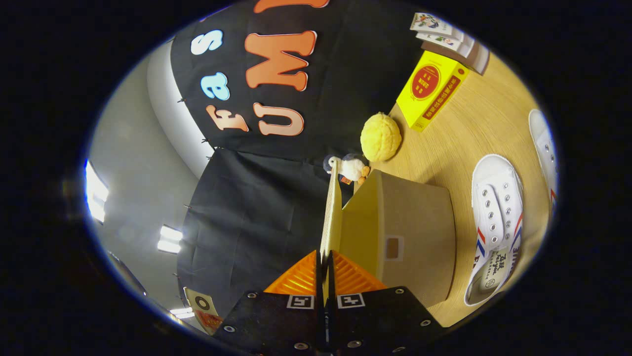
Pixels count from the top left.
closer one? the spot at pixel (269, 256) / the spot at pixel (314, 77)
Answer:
The spot at pixel (314, 77) is the nearer one.
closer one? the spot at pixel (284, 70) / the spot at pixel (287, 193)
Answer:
The spot at pixel (284, 70) is the nearer one.
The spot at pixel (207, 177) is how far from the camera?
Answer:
105.0 centimetres or so.
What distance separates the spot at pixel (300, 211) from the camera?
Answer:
Somewhere near 107.7 centimetres.
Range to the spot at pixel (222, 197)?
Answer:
101.9 centimetres.
